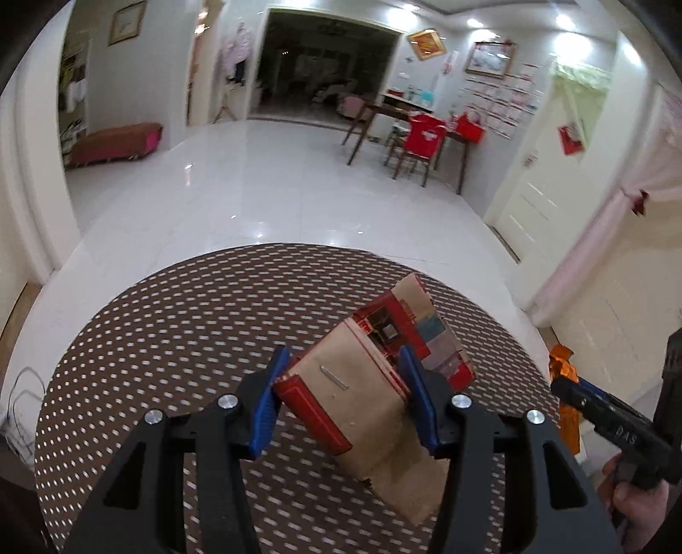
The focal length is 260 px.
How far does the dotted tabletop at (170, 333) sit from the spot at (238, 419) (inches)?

6.5 inches.

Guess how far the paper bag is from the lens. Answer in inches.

3.7 inches.

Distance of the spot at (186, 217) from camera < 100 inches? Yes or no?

Yes.

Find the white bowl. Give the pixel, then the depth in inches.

I can't answer that: there isn't a white bowl in the photo.

